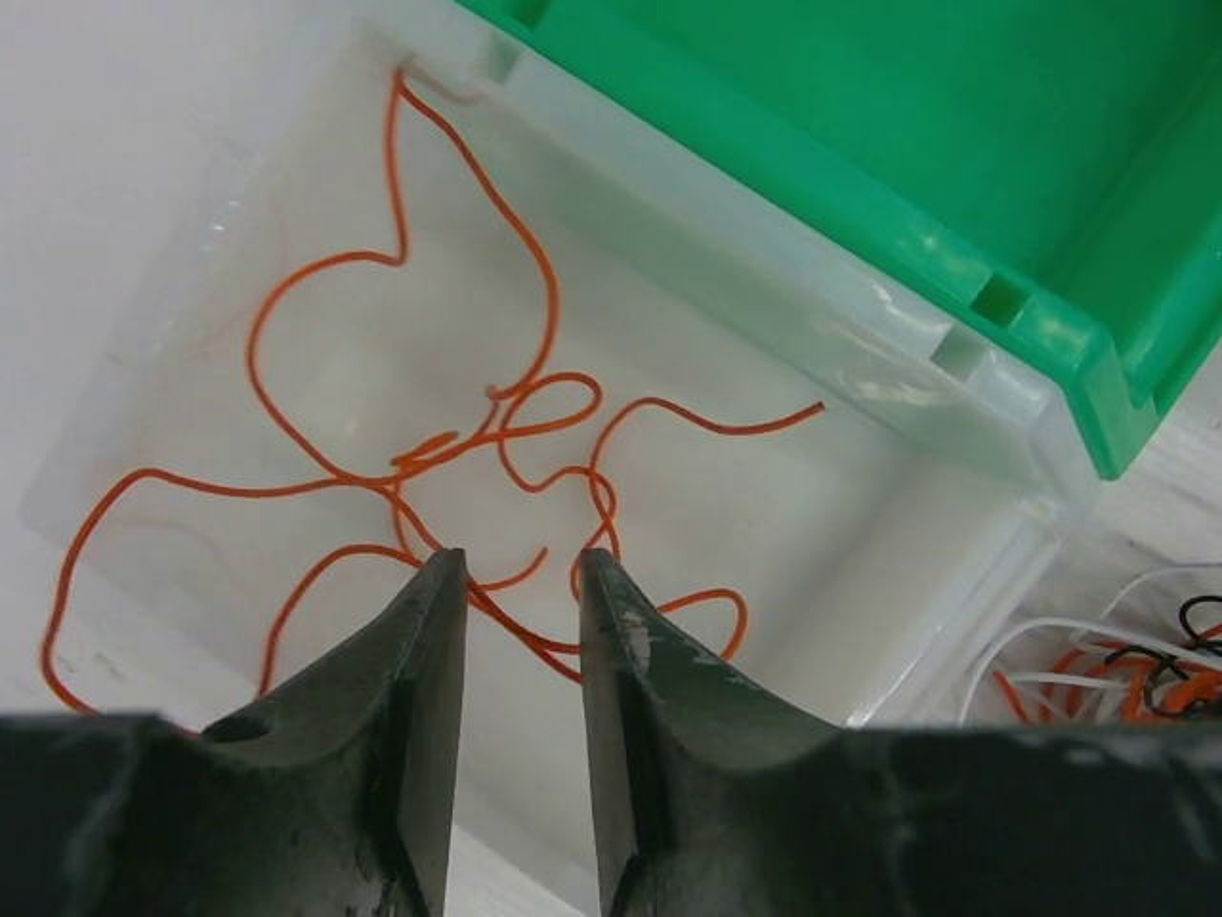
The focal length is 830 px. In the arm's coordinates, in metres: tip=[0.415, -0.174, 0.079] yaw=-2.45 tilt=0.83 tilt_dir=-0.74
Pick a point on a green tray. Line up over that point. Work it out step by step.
Green tray: pixel (1056, 153)
Going straight down, the gripper lands at: (565, 514)
Gap right in the image ≈ 0.120 m
Gap up in the image ≈ 0.088 m
Image right, in the arm's axes = (cos(yaw), sin(yaw)) = (cos(-2.45), sin(-2.45)) = (-0.770, -0.638)
Image up, in the arm's axes = (-sin(yaw), cos(yaw)) = (0.638, -0.770)
Move = gap right × image right + gap up × image up = 0.120 × (-0.770, -0.638) + 0.088 × (0.638, -0.770) = (-0.036, -0.144) m
Target = tip + move = (0.415, -0.174) + (-0.036, -0.144) = (0.379, -0.318) m
Length of the move = √((-0.036)² + (-0.144)²) = 0.148 m
Lined up before moving (within 0.02 m)? 0.148 ≥ 0.02, so no
